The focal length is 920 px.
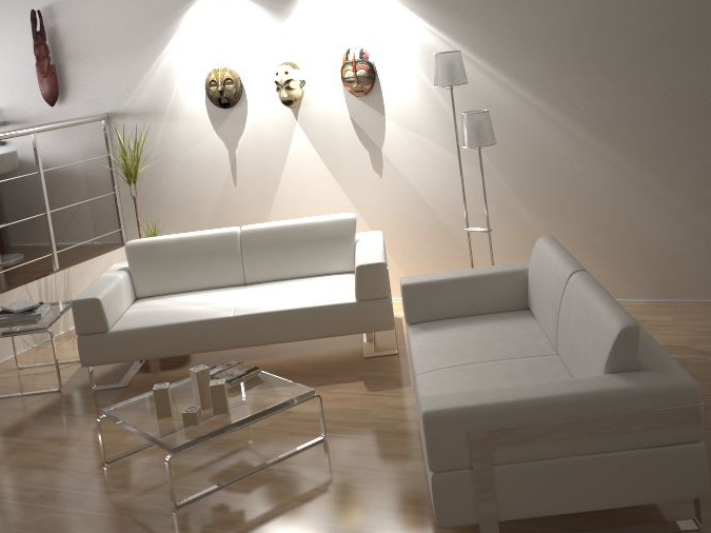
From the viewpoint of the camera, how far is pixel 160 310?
17.8 ft

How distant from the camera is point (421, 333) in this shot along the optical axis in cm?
444

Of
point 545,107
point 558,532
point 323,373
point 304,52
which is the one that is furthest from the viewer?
point 304,52

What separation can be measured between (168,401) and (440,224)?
258cm

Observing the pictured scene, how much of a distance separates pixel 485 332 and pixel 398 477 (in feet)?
2.58

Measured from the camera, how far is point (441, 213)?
615 centimetres

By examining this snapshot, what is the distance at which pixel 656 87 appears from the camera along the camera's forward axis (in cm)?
534

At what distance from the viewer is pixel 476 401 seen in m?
3.09

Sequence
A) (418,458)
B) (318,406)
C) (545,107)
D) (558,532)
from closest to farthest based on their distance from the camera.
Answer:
(558,532) < (418,458) < (318,406) < (545,107)

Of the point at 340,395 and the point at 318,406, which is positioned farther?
the point at 340,395

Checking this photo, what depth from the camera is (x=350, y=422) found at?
4535 millimetres

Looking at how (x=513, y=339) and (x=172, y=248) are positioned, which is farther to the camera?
(x=172, y=248)

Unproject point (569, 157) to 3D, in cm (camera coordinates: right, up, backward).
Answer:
(132, 67, -568)

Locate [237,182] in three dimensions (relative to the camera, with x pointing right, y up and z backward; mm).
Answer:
(-870, 617, -6776)

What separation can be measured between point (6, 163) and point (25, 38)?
3.49 ft

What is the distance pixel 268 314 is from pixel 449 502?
2.27 metres

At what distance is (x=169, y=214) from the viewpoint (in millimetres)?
7126

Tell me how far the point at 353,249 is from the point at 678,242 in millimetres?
1951

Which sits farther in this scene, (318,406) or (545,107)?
(545,107)

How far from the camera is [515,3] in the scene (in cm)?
555

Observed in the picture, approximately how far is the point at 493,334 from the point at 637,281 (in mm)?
1843

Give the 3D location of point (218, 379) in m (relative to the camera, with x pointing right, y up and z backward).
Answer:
(-0.61, -0.50, -4.19)

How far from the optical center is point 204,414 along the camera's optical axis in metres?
4.19
